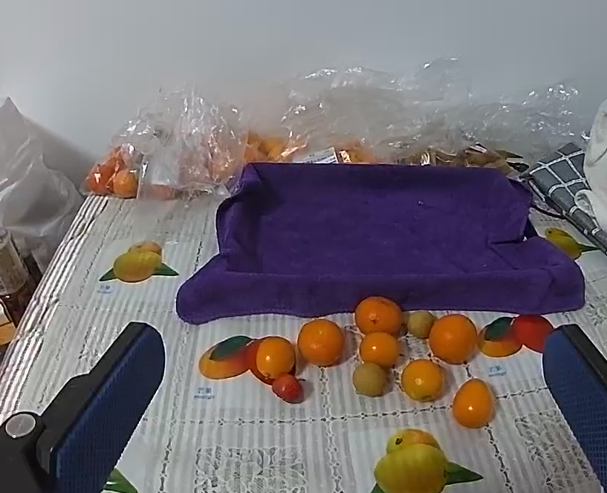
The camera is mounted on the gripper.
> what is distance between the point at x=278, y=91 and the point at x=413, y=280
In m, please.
0.346 meters.
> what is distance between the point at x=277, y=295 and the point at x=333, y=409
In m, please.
0.120 meters.
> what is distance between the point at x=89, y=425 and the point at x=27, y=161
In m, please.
0.626 meters.
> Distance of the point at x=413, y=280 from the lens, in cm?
40.7 centimeters.
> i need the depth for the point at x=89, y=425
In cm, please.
7.8 centimeters.
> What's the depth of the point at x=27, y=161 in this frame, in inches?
22.4 inches.
